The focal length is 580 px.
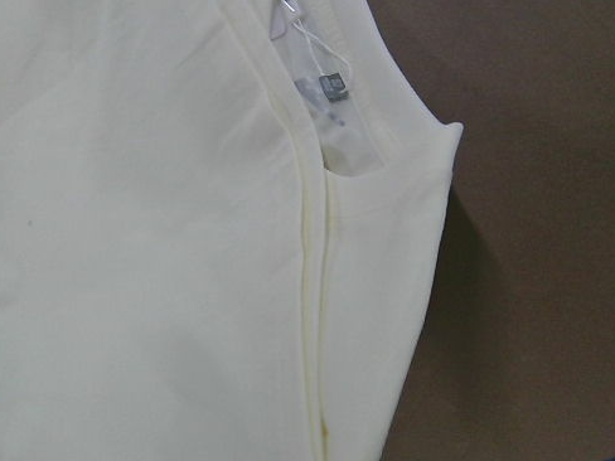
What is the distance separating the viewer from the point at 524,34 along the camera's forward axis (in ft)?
0.90

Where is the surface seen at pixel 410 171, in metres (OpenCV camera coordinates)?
(0.043, -0.025, 0.247)

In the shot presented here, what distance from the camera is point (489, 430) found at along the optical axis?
0.921 ft

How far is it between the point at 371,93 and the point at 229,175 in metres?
0.08

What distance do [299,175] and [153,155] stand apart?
10.1cm

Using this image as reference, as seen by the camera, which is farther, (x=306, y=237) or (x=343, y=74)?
(x=343, y=74)

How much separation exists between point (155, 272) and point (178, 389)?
6.6cm

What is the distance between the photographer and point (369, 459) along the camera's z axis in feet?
0.57

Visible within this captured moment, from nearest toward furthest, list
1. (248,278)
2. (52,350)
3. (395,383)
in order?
(395,383)
(248,278)
(52,350)

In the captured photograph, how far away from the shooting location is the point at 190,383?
30.0 centimetres

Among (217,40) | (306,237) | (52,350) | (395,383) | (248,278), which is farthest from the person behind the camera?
(52,350)

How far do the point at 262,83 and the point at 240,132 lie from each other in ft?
0.10

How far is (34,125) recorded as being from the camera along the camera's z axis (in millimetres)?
383

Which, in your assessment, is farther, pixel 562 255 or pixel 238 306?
pixel 238 306

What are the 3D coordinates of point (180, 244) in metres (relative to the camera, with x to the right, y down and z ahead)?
(-0.070, 0.008, 0.319)

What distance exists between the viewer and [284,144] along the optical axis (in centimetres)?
29.5

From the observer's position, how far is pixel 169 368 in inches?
12.16

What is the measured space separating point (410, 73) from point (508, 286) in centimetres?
11.4

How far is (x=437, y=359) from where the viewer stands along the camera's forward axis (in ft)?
0.95

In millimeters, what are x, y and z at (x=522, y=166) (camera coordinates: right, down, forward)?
(100, -29, 274)

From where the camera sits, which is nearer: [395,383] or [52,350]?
[395,383]

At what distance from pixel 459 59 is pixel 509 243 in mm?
91

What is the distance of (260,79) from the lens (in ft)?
1.02
